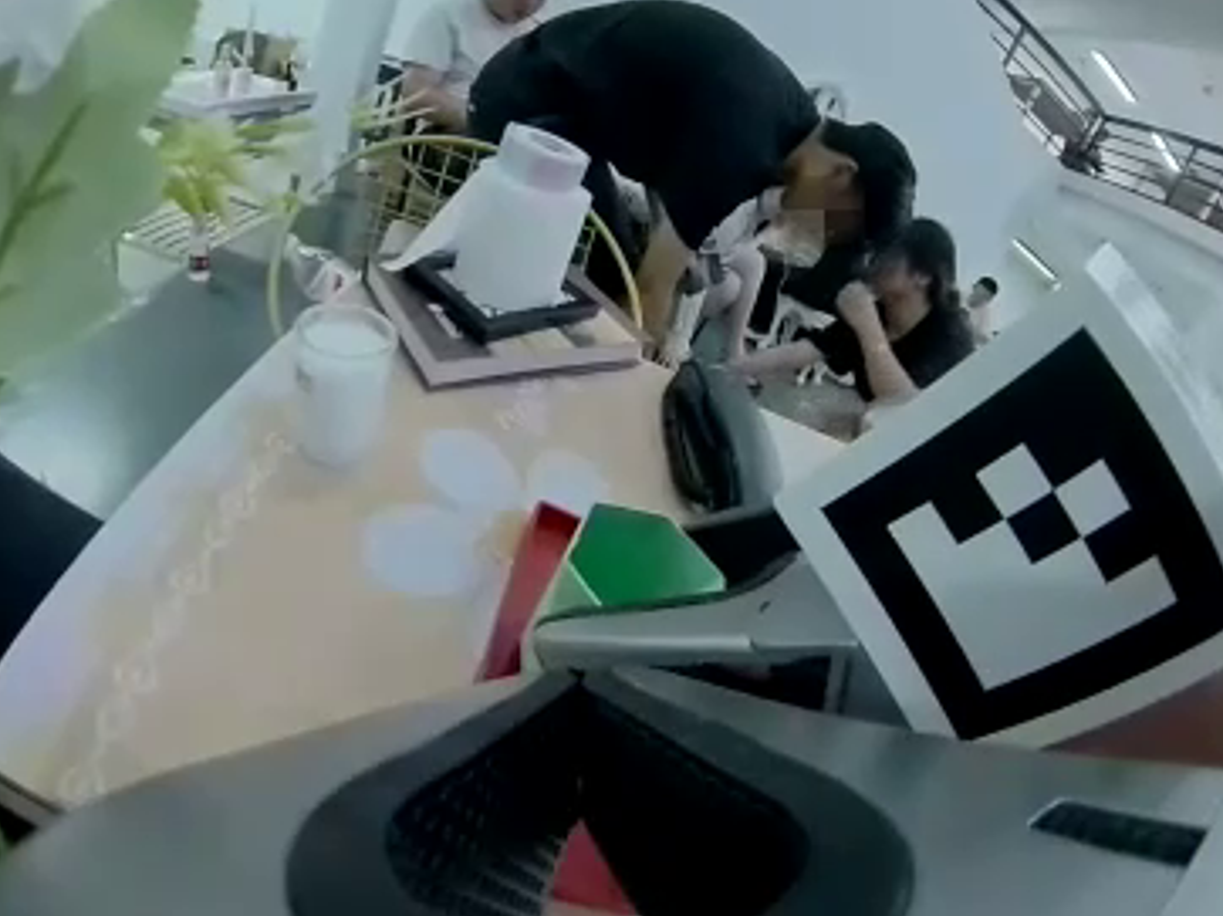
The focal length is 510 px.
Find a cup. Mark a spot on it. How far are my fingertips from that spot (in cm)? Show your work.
Where the fingertips would meet: at (605, 656), depth ~ 11.0 cm
Cup: at (346, 349), depth ~ 25.0 cm
Ahead = object depth - fingertip depth = 25.0 - 11.0 = 14.0 cm
Right of the fingertips ~ -12.4 cm
Down from the fingertips ~ -9.1 cm
Total distance = sqrt(ahead**2 + right**2 + down**2) = sqrt(14.0**2 + (-12.4)**2 + (-9.1)**2) = 20.8 cm
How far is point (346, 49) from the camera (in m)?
1.673
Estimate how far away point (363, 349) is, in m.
0.254
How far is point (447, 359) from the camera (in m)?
0.357
